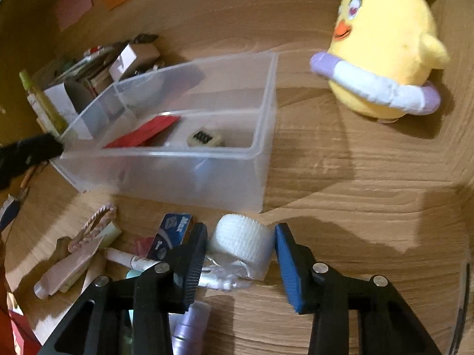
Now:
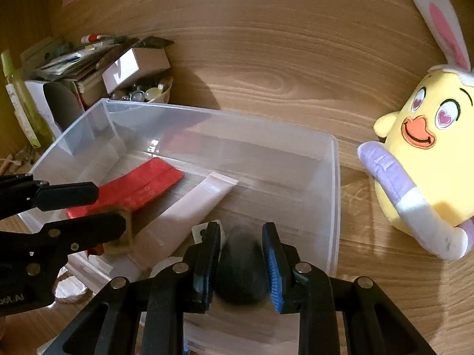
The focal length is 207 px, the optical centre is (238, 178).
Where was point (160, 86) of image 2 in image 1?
[155, 67]
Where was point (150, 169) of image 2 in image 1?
[155, 121]
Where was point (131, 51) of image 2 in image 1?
[128, 46]
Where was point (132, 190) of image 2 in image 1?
[143, 133]
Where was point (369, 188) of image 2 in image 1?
[336, 98]
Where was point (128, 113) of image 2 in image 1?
[133, 86]
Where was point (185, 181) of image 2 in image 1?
[183, 122]
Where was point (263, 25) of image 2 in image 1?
[219, 5]
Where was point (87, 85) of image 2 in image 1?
[98, 79]
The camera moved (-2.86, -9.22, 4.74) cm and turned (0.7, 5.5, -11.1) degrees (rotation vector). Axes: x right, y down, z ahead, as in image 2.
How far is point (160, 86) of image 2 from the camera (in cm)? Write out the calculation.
Match in image 1: (155, 67)
Lens distortion: too large to triangulate
Depth by eye: about 23.3 cm
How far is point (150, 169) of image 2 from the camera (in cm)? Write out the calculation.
Match in image 1: (155, 121)
Lens distortion: too large to triangulate
Depth by eye: about 21.1 cm
